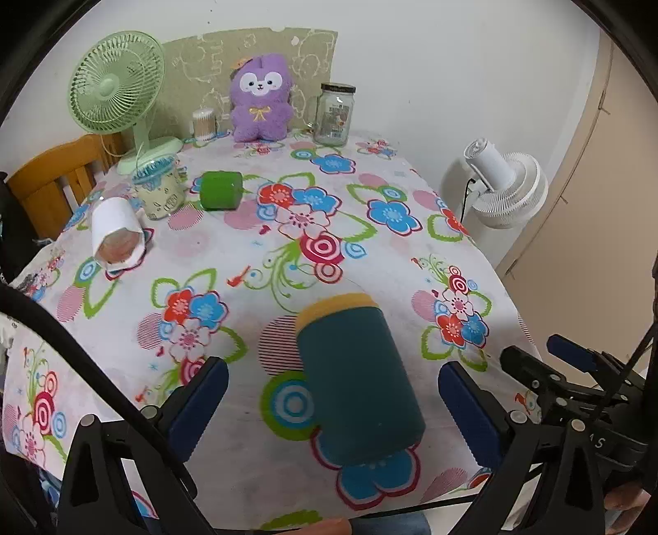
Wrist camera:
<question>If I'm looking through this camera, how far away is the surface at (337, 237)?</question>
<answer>0.293 m.</answer>
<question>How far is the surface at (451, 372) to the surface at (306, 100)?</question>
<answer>0.664 m.</answer>
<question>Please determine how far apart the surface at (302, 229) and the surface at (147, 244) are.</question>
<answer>0.206 m.</answer>
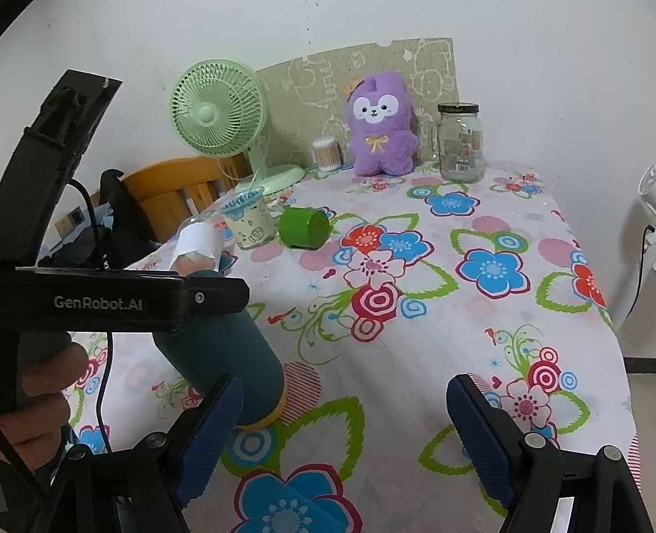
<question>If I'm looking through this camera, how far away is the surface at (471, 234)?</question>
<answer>0.347 m.</answer>
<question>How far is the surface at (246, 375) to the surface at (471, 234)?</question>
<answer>0.309 m.</answer>
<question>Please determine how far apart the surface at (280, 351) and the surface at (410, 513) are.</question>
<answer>0.174 m.</answer>
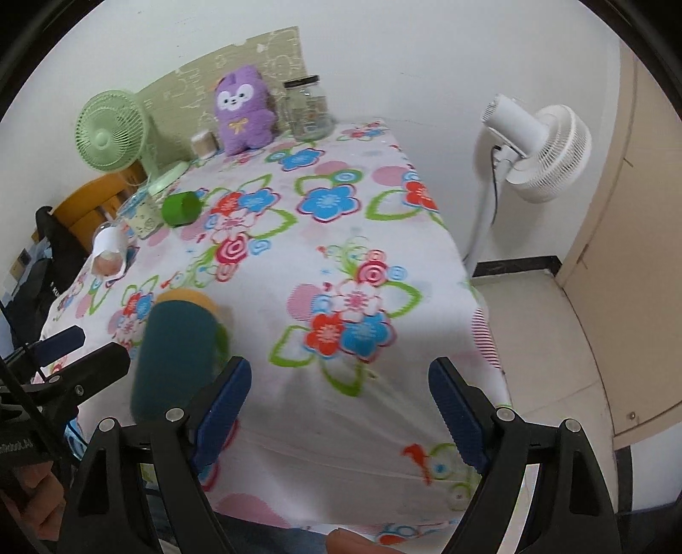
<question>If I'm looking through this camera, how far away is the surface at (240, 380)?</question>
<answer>0.102 m.</answer>
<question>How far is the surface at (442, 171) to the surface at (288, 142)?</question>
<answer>0.462 m.</answer>
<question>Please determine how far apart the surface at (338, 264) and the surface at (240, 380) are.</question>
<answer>0.164 m.</answer>
